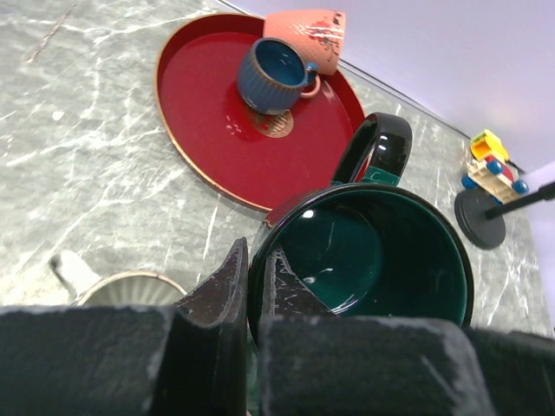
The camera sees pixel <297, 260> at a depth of 6.9 inches.
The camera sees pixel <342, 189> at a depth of 5.0 inches.
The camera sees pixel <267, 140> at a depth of 17.3 inches.
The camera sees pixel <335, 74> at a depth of 20.3 inches.
